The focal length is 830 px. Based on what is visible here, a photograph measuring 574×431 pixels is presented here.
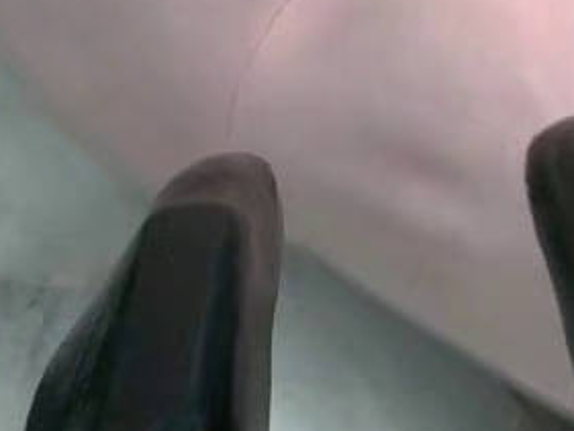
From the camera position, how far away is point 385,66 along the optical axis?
203 mm

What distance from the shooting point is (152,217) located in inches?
3.07

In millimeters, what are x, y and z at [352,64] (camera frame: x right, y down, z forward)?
(16, -38, 207)

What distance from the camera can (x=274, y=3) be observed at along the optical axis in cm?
21.5

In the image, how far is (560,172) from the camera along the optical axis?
0.088 m

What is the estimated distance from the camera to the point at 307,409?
0.669 m

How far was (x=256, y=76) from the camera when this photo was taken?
22.4 centimetres

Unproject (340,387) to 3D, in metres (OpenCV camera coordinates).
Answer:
(0.043, 0.138, 0.672)

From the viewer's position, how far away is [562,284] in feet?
0.283

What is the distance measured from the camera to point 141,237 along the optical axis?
0.074 meters

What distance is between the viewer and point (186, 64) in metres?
0.233
